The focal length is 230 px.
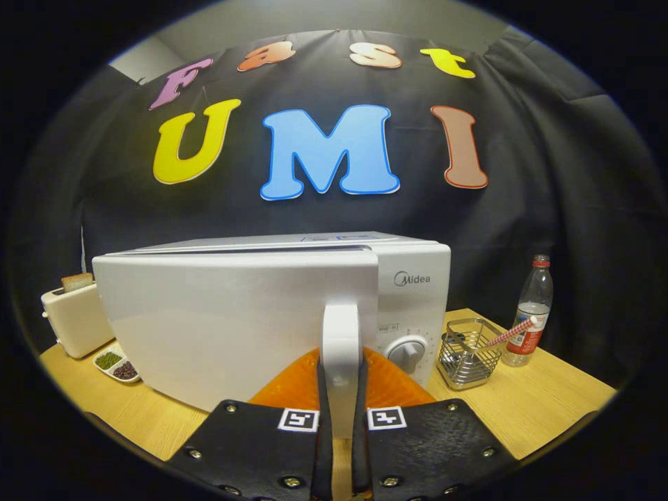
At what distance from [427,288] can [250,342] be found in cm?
14.5

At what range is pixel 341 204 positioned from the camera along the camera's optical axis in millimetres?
507

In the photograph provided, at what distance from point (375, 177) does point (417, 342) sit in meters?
0.433

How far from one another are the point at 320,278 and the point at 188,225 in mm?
547

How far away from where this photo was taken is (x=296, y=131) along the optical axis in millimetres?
498

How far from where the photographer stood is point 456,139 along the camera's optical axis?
0.491m

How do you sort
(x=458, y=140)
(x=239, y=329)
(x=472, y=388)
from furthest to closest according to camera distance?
(x=458, y=140) > (x=472, y=388) > (x=239, y=329)

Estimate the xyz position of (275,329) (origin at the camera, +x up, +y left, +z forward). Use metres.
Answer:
(-0.060, 0.039, 0.139)

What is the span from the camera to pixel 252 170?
50.7 centimetres

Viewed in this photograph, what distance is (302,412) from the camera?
0.065 meters

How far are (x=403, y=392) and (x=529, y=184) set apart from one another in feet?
2.548

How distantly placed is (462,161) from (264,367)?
2.116 feet

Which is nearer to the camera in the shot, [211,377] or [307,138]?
[211,377]

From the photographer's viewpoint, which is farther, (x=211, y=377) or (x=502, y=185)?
(x=502, y=185)

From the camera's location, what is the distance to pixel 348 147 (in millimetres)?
498

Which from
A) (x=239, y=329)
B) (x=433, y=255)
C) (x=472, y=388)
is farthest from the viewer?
(x=472, y=388)

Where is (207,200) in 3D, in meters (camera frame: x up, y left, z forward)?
(0.150, 0.328, 0.512)

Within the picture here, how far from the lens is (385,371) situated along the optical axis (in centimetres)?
10.2

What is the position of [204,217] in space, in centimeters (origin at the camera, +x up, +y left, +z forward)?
(10.0, 33.2, 51.5)

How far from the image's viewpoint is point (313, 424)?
0.058 meters

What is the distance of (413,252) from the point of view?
0.168 m

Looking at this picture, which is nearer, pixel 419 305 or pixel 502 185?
pixel 419 305

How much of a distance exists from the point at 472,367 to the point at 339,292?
27.2 cm
